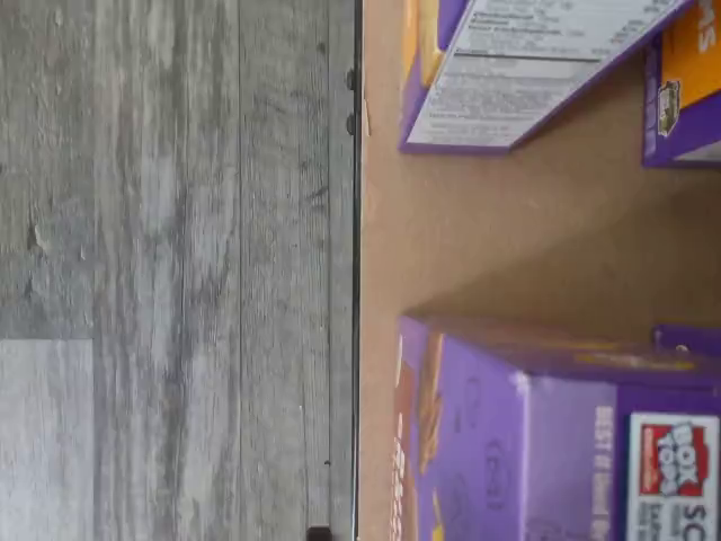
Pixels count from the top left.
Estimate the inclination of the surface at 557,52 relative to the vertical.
1 deg.
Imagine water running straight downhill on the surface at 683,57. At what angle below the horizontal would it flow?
88 deg.
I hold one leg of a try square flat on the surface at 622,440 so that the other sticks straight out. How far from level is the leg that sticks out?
87 deg.
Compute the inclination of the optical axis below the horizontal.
89 deg.
